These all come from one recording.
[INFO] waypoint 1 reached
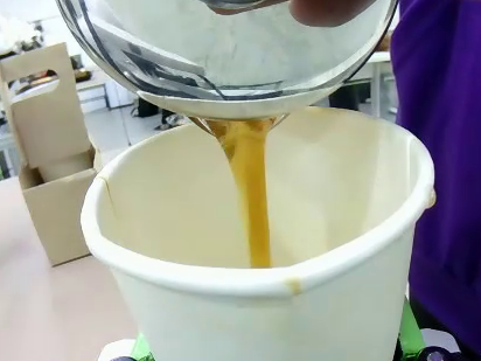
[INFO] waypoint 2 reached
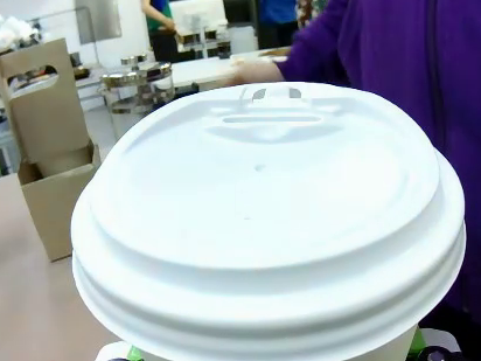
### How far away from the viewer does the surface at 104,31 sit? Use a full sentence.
Relative to the camera, the surface at 104,31 sits at a depth of 565.9 cm.

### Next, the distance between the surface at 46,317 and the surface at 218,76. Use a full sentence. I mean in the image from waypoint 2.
The estimated distance from the surface at 218,76 to the surface at 46,317 is 126.0 cm.

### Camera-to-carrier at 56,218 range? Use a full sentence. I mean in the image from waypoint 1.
The camera sees the carrier at 56,218 at a depth of 41.7 cm.

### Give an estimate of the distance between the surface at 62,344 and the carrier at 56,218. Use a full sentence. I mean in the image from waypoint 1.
Taking depth into account, the surface at 62,344 and the carrier at 56,218 are 14.8 cm apart.

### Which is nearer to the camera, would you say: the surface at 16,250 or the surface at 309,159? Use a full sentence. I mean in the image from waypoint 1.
Of the surface at 16,250 and the surface at 309,159, the camera is closer to the surface at 309,159.

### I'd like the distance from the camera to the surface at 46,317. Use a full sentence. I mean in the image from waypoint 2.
Along the camera's viewing axis, the surface at 46,317 is 34.2 cm out.

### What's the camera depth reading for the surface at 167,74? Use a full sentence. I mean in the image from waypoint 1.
Along the camera's viewing axis, the surface at 167,74 is 9.4 cm out.

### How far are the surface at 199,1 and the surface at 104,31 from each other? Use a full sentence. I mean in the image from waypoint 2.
The 3D distance between the surface at 199,1 and the surface at 104,31 comes to 176.8 cm.

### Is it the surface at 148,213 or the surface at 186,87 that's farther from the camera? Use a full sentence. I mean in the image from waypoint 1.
For the surface at 148,213 versus the surface at 186,87, the deeper object is the surface at 148,213.

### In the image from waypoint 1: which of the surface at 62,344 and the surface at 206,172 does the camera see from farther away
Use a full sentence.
Of the surface at 62,344 and the surface at 206,172, the one sitting further away is the surface at 62,344.

